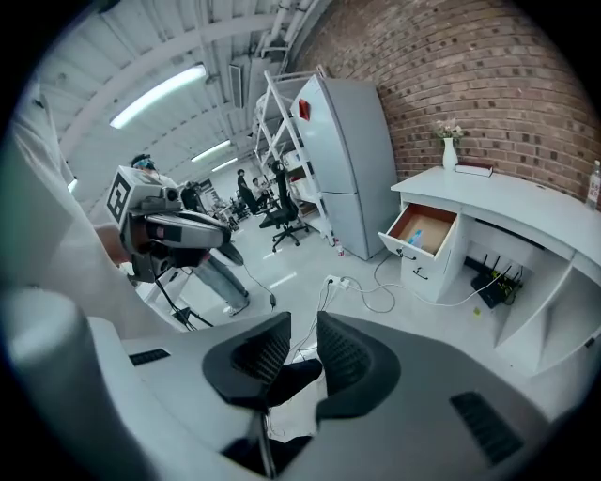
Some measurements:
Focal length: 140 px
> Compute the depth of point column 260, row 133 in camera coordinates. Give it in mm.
2343 millimeters
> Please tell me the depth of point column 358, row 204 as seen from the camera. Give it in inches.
43.3 inches
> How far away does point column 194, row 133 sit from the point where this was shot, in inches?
107.4 inches
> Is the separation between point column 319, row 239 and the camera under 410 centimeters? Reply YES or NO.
YES
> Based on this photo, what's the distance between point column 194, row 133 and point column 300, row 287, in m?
4.611 meters
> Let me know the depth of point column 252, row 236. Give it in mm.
3414 millimeters
